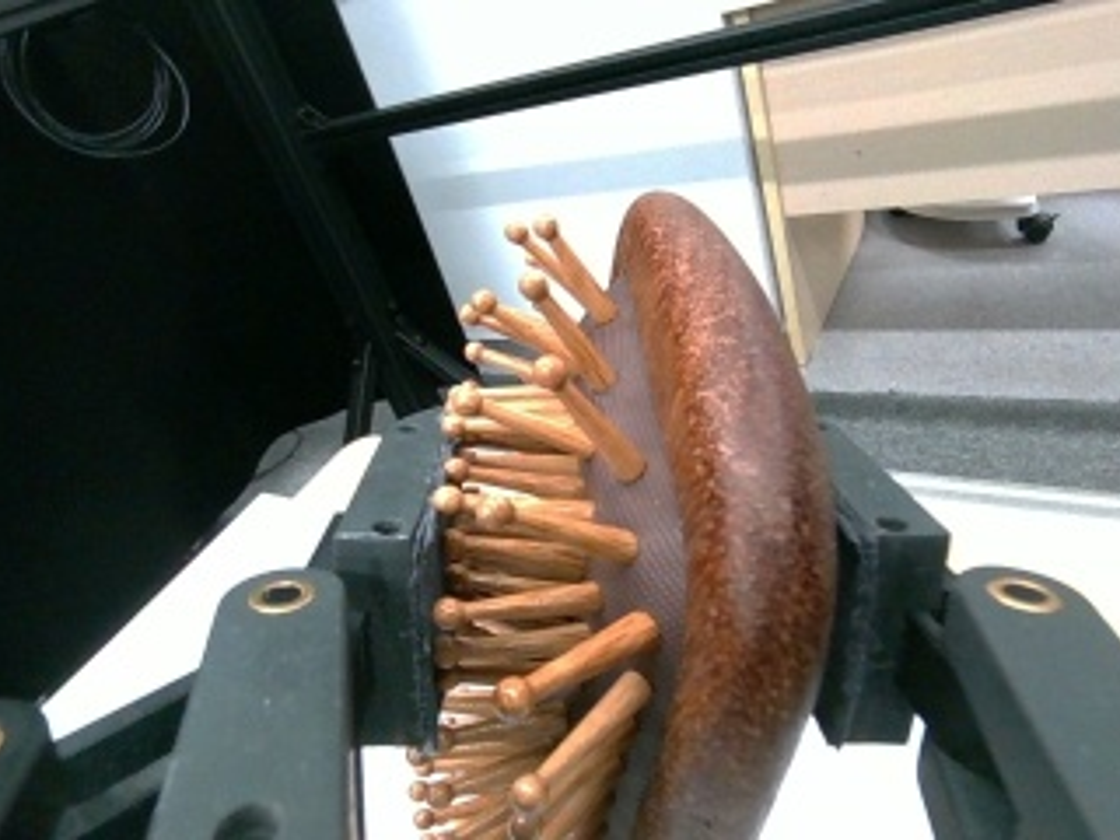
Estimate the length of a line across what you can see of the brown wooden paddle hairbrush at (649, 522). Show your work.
Physical size ~ 4.2 cm
Opposite edges: (435, 505), (829, 537)
Size in the image = sqrt((829 - 435)**2 + (537 - 505)**2) = 395 px
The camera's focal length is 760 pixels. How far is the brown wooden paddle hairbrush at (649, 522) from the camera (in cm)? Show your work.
Distance = focal length * physical size / size in the image = 760 * 4.2 / 395 = 8.1 cm
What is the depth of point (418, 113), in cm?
117.1
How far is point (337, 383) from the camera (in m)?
1.673
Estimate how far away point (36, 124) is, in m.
1.160
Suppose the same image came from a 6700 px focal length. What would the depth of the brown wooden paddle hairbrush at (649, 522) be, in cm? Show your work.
Distance = focal length * physical size / size in the image = 6700 * 4.2 / 395 = 71.2 cm
